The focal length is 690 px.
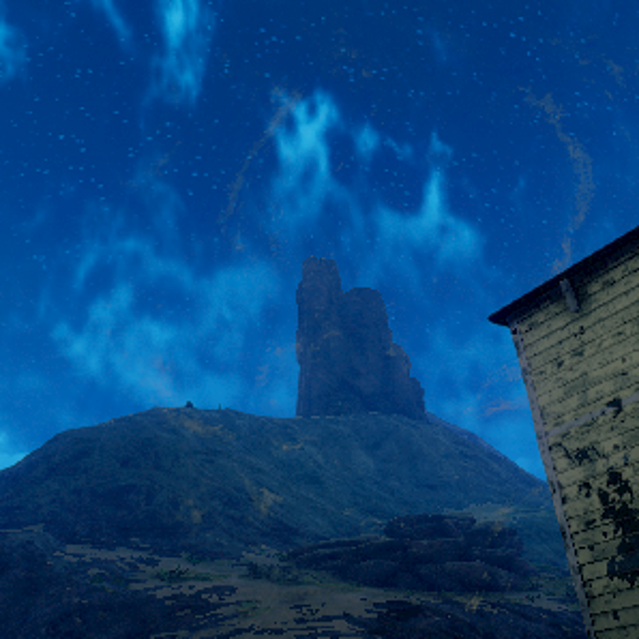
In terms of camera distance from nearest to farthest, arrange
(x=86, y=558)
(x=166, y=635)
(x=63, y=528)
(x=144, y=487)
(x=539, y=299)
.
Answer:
(x=539, y=299)
(x=166, y=635)
(x=86, y=558)
(x=63, y=528)
(x=144, y=487)

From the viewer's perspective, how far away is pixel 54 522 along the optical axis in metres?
39.7

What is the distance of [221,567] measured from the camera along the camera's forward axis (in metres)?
33.9

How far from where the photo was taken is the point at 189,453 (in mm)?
50052

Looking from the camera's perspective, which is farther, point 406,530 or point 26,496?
point 26,496

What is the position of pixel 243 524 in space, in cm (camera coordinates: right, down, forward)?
(-434, 1247, 4225)

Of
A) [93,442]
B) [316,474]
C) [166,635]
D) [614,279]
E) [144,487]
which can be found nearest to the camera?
[614,279]

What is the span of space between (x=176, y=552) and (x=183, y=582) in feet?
29.0

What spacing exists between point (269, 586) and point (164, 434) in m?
26.5

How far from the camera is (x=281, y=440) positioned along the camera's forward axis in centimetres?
6581

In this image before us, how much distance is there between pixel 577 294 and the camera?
9721 millimetres

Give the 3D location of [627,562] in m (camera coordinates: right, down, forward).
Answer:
(4.00, 3.19, 8.28)

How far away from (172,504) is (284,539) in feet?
22.7

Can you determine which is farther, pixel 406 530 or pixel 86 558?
pixel 406 530

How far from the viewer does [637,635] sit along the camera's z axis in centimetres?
797

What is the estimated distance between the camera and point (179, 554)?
1433 inches

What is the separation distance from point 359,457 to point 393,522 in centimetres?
2738

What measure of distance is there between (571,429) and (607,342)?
137 centimetres

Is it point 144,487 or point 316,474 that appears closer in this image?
point 144,487

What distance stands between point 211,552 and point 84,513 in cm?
916

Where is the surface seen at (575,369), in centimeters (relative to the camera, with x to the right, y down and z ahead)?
(375, 75, 952)

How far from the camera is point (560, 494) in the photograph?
9.31m

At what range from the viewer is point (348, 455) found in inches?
2706
